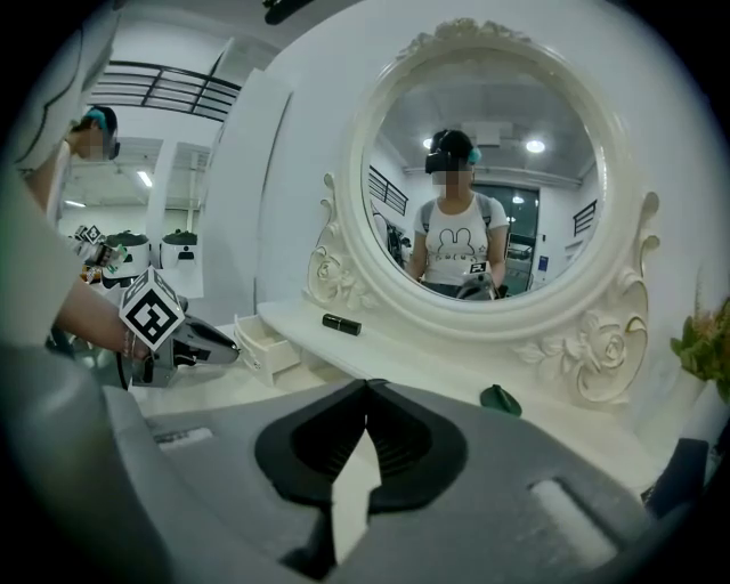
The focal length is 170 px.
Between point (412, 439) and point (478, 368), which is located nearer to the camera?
point (412, 439)

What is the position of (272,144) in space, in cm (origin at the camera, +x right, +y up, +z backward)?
(-47.7, 73.9, -63.3)

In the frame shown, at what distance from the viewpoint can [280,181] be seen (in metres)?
0.596

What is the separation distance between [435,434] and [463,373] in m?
0.218

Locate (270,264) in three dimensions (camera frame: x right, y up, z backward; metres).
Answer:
(-0.410, 0.119, -0.669)

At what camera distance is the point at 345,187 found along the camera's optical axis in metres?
0.330

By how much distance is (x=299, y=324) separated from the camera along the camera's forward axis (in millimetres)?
314

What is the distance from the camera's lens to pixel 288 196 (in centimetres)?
55.1

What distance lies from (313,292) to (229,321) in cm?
63.1

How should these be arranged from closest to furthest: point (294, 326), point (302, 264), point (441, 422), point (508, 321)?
point (441, 422) < point (508, 321) < point (294, 326) < point (302, 264)

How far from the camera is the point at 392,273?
11.49 inches

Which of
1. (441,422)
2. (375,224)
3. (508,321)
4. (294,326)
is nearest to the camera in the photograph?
(441,422)

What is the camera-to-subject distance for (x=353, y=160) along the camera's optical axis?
1.072 feet

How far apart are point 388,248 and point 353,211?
10.2 cm

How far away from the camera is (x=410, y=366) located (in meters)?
0.235

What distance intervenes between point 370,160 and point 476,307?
382mm

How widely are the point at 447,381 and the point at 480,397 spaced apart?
0.158 feet

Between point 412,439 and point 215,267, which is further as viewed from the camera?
point 215,267

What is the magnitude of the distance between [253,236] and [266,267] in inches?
7.26

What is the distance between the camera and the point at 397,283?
27.9cm

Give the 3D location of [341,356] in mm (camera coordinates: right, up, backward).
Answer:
(-37, -92, -236)

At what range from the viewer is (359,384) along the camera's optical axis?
97 mm
